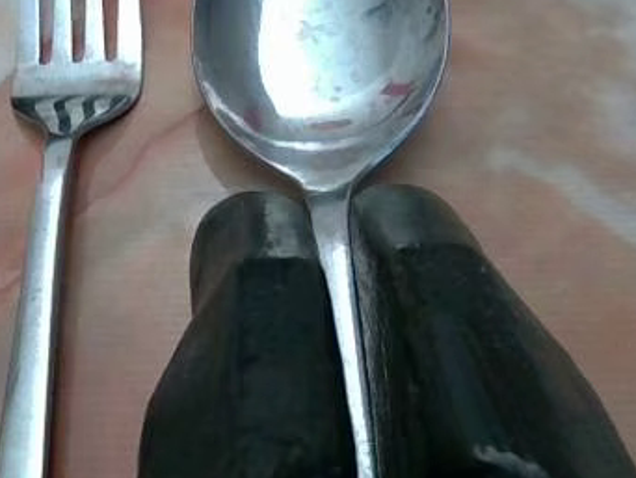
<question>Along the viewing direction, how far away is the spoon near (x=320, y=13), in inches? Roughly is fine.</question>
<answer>5</answer>
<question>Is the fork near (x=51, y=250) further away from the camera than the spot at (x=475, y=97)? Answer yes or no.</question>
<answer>no</answer>
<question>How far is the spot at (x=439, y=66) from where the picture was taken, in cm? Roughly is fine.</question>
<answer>13</answer>
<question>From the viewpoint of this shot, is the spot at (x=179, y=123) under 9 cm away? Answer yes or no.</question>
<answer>no</answer>
